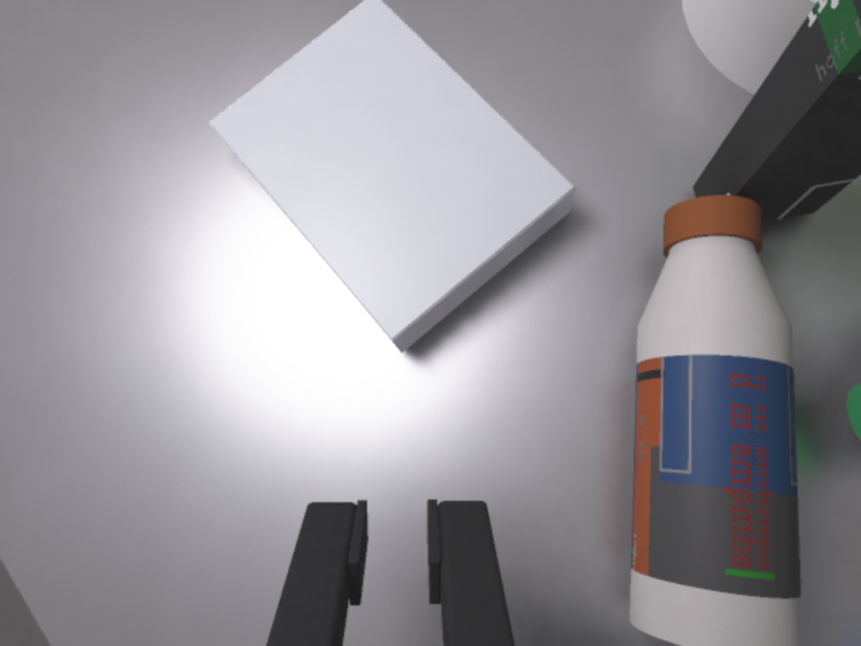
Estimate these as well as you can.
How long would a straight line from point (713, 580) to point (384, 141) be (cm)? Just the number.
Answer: 17.7
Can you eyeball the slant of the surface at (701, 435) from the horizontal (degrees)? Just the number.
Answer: 24
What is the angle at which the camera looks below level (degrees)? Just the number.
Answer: 75
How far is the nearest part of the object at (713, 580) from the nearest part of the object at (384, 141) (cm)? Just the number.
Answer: 3.1
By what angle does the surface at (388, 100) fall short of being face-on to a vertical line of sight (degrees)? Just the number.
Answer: 0
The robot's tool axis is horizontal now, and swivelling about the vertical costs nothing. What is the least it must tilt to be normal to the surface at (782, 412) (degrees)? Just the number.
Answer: 53
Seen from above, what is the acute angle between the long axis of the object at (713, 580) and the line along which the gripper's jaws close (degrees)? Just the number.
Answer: 83
